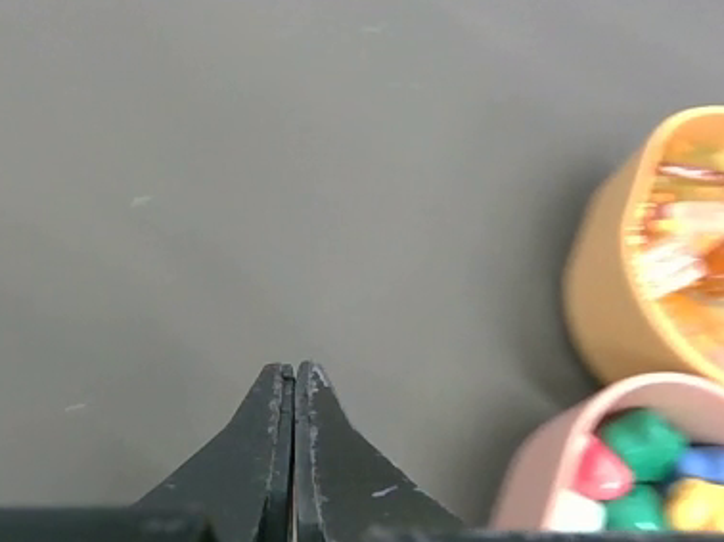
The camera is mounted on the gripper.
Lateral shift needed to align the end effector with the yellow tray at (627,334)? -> 9.7 centimetres to the right.
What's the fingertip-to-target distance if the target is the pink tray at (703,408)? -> Something like 12.8 centimetres.
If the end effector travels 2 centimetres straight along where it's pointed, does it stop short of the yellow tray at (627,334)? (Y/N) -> Y
